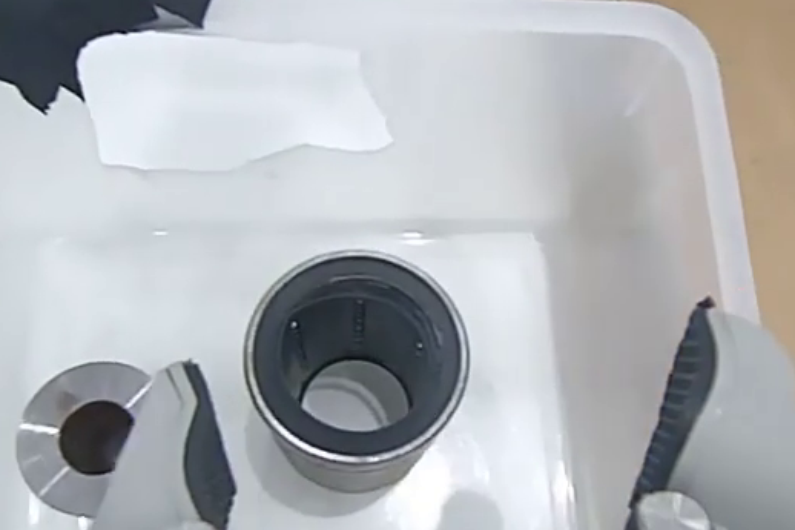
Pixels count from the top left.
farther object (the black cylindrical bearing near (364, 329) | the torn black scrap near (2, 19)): the black cylindrical bearing
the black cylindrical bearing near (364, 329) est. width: 0.051 m
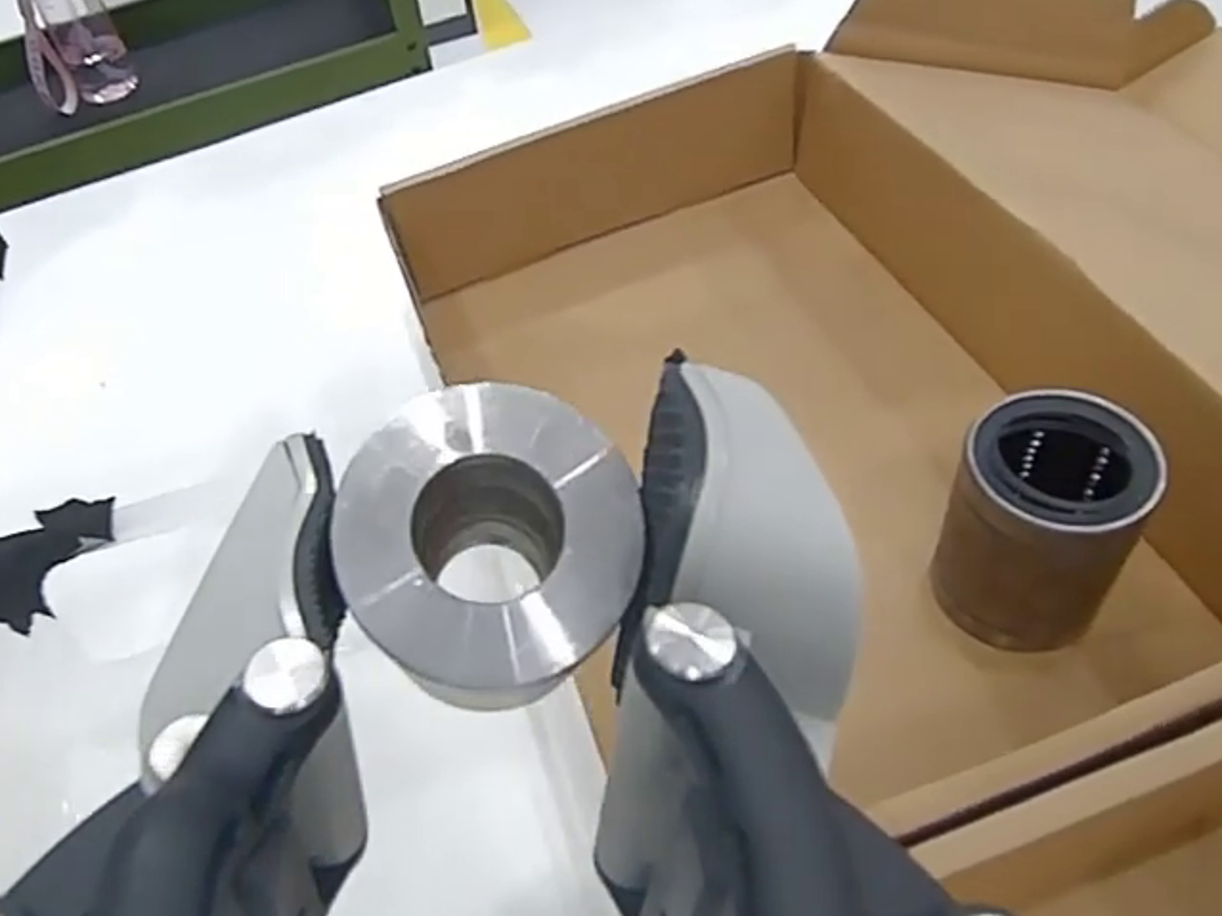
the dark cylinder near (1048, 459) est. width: 0.051 m
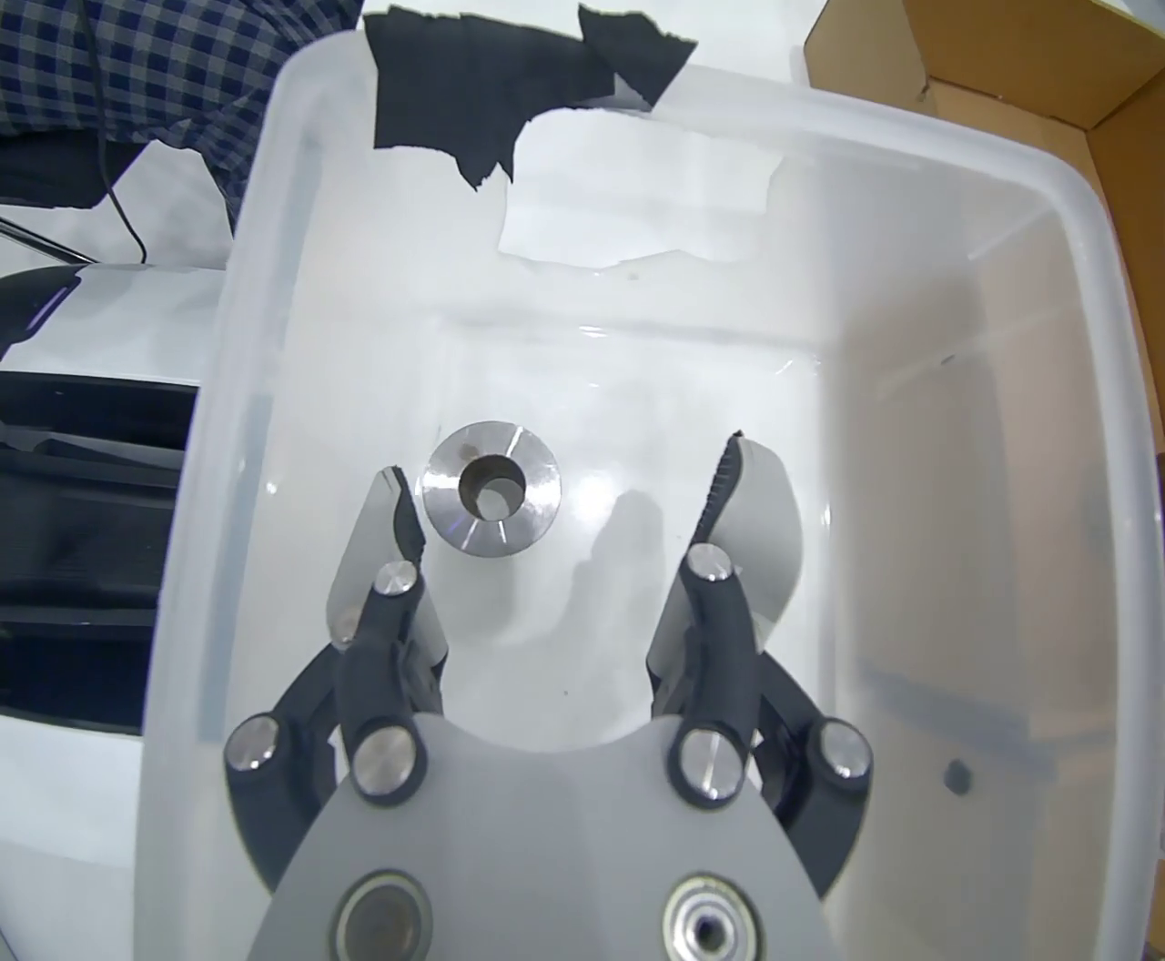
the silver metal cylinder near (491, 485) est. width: 0.037 m
